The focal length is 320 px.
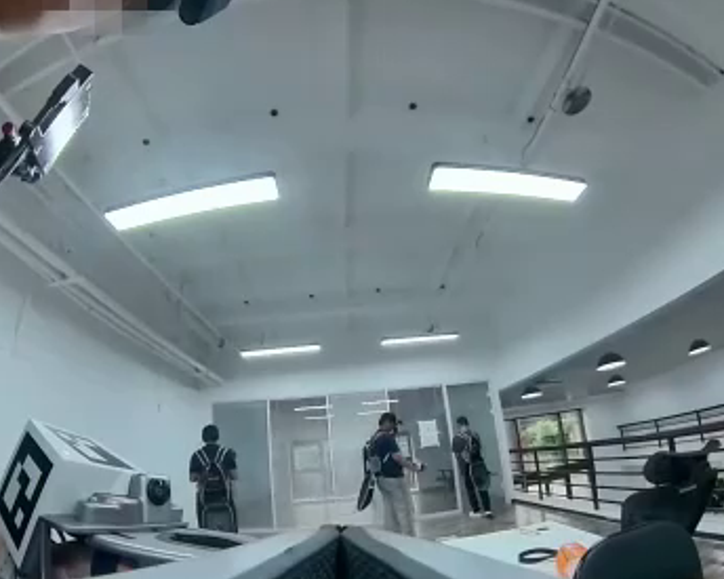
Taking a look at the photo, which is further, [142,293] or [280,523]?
[280,523]

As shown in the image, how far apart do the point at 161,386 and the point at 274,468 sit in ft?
7.717

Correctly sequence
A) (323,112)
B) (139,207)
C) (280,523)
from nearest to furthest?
1. (139,207)
2. (323,112)
3. (280,523)

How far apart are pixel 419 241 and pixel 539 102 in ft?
6.749

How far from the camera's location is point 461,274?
15.915 ft

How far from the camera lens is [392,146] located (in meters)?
2.830

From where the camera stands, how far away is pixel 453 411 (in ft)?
17.637

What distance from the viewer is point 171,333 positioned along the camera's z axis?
13.862 ft

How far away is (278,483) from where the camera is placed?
458.7 centimetres

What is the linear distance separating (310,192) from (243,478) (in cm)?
463.0

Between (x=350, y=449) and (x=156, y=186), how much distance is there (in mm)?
4709

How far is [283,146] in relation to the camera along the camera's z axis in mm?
2691

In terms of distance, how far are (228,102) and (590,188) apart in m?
3.562

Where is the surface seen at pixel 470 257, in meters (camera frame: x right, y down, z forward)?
(1.510, -0.471, 4.458)

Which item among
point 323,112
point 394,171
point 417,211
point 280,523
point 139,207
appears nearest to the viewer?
point 139,207

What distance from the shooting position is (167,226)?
10.576ft

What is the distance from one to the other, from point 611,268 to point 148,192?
4907mm

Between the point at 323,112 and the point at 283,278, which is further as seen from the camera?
the point at 283,278

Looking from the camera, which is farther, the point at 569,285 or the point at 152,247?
the point at 569,285

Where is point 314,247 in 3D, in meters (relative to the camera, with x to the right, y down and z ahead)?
(-0.577, -0.528, 3.974)

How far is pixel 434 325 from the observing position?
604.0 cm

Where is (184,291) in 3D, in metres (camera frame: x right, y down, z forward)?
(-2.610, -0.059, 4.361)

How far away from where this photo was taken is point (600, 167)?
2.905m
